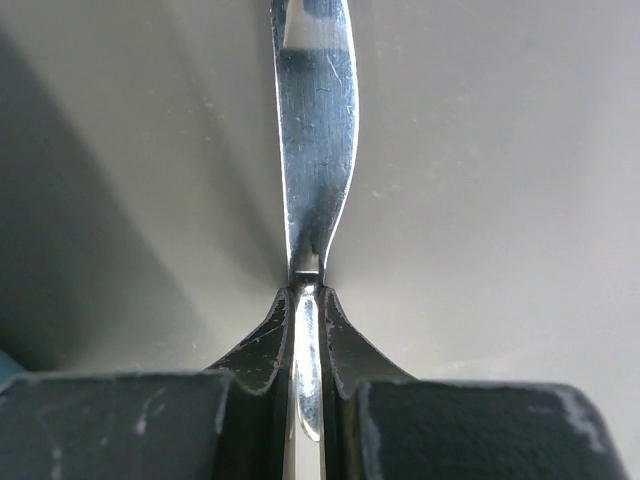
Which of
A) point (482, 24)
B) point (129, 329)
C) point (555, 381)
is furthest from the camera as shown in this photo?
point (555, 381)

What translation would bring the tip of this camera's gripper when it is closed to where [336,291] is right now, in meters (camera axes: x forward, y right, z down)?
(0.007, 0.010, -0.001)

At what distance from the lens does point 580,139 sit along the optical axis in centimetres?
12.9

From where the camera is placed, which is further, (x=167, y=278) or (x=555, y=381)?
(x=555, y=381)

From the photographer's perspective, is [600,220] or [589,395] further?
[589,395]

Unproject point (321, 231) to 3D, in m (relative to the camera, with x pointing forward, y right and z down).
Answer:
(0.139, 0.001, -0.004)

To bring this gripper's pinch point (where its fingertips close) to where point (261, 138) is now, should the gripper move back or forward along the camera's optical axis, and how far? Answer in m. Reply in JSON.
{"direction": "back", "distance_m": 0.028}

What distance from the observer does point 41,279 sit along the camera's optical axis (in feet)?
0.467

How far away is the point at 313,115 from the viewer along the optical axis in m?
0.117

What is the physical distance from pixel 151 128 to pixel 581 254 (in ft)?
0.539

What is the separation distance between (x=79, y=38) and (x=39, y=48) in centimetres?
1.1

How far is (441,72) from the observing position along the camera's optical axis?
114mm

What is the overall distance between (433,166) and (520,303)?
0.263ft

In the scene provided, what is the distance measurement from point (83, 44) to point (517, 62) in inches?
4.78

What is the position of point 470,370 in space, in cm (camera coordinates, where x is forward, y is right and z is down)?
(19.0, 7.3, 6.2)

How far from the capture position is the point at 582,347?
187 millimetres

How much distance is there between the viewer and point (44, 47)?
10.3 cm

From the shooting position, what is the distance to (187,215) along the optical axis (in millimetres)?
133

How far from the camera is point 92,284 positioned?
14.5cm

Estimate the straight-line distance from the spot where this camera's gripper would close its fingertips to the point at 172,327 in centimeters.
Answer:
6.0

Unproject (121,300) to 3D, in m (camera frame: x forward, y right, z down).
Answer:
(0.150, -0.077, 0.022)

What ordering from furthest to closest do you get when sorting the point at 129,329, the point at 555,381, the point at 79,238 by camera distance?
the point at 555,381 → the point at 129,329 → the point at 79,238

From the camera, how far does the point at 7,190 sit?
123mm

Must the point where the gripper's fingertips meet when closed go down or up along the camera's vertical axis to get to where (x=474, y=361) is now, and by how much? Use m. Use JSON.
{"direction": "down", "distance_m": 0.036}

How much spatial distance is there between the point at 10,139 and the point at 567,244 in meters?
0.195

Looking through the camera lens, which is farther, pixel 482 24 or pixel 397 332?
pixel 397 332

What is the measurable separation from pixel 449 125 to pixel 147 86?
0.091 metres
